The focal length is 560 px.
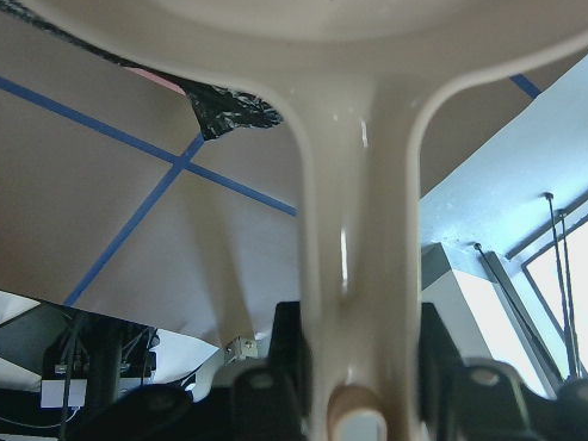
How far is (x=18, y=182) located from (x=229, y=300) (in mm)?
269

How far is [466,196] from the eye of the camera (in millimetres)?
1739

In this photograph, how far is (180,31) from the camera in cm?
17.0

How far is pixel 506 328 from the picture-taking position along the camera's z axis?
1.881 m

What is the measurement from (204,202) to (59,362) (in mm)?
376

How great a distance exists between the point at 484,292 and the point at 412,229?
190.9 centimetres

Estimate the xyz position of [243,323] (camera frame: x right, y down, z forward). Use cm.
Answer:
(-6.2, 12.7, 70.1)

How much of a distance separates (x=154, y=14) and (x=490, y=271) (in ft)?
6.597

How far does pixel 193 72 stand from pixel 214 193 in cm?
39.6

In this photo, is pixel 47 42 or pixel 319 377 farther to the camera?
pixel 47 42

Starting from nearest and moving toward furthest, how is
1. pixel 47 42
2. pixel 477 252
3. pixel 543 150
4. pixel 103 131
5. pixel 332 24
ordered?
1. pixel 332 24
2. pixel 47 42
3. pixel 103 131
4. pixel 543 150
5. pixel 477 252

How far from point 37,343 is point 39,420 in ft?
0.457

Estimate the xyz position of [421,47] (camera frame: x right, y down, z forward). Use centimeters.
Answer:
(3.9, -5.3, 16.5)

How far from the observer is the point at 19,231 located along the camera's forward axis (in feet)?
1.734

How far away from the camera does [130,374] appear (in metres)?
0.787

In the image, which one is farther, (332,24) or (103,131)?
(103,131)

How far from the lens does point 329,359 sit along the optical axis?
0.464 feet

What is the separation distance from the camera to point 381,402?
0.141m

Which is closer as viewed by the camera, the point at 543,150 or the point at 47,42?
the point at 47,42

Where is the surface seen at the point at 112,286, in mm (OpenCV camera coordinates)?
(-193, 70, 607)

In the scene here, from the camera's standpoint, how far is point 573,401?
10.3cm

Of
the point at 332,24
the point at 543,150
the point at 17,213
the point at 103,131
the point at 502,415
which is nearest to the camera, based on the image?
the point at 502,415

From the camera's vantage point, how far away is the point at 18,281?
1.890ft
